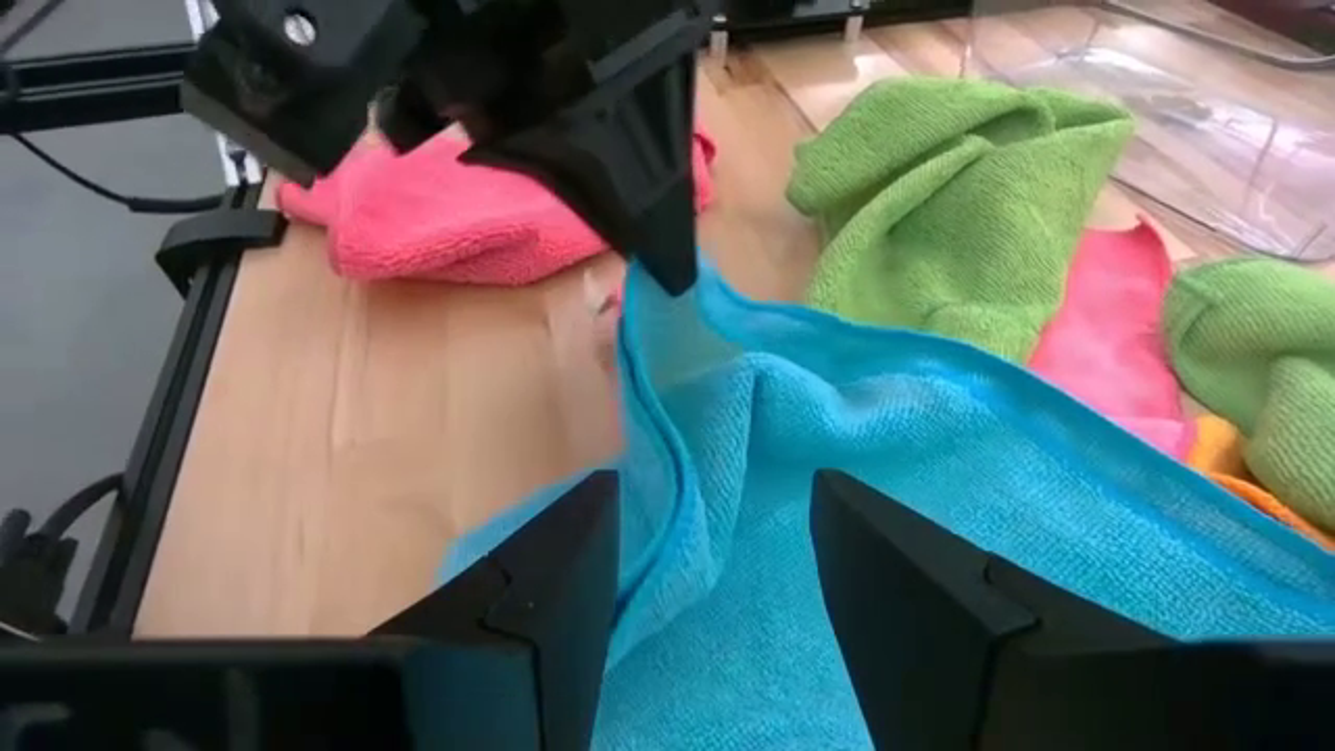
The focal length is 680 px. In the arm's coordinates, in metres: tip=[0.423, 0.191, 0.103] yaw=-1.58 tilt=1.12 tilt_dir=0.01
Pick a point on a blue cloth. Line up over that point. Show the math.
Blue cloth: at (777, 393)
Spot straight below the gripper: (719, 700)
Error right in the image ≈ 0.021 m
Error up in the image ≈ 0.078 m
Image right, in the arm's axes = (cos(yaw), sin(yaw)) = (cos(-1.58), sin(-1.58)) = (-0.009, -1.000)
Image up, in the arm's axes = (-sin(yaw), cos(yaw)) = (1.000, -0.009)
Move = error right × image right + error up × image up = 0.021 × (-0.009, -1.000) + 0.078 × (1.000, -0.009) = (0.078, -0.022) m
Goal = tip + move = (0.423, 0.191) + (0.078, -0.022) = (0.501, 0.169) m
Distance to move = √(0.078² + (-0.022)²) = 0.081 m
Already lined up (within 0.02 m)? 0.081 ≥ 0.02, so no
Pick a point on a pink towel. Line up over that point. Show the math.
Pink towel: at (432, 217)
Spot straight below the gripper: (719, 700)
Error right in the image ≈ -0.124 m
Error up in the image ≈ 0.212 m
Image right, in the arm's axes = (cos(yaw), sin(yaw)) = (cos(-1.58), sin(-1.58)) = (-0.009, -1.000)
Image up, in the arm's axes = (-sin(yaw), cos(yaw)) = (1.000, -0.009)
Move = error right × image right + error up × image up = -0.124 × (-0.009, -1.000) + 0.212 × (1.000, -0.009) = (0.213, 0.122) m
Goal = tip + move = (0.423, 0.191) + (0.213, 0.122) = (0.636, 0.313) m
Distance to move = √(0.213² + 0.122²) = 0.245 m
Already lined up (within 0.02 m)? 0.245 ≥ 0.02, so no
